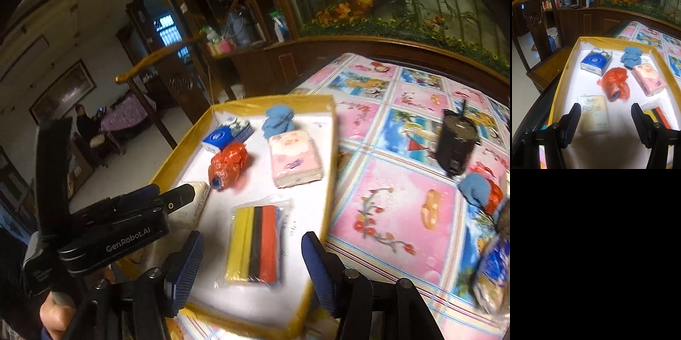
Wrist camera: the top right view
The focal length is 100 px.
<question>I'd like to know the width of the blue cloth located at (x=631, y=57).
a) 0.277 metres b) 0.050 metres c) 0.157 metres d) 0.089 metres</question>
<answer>b)</answer>
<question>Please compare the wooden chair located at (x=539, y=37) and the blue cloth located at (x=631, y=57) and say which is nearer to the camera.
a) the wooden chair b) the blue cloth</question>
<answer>b)</answer>
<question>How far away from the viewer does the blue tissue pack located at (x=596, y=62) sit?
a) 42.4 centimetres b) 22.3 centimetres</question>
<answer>b)</answer>
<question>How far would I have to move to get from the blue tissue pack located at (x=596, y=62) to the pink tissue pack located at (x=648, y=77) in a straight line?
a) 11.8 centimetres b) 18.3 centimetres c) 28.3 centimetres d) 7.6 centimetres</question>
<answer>a)</answer>
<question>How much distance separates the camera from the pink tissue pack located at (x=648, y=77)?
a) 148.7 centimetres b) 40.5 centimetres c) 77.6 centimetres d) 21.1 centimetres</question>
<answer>d)</answer>
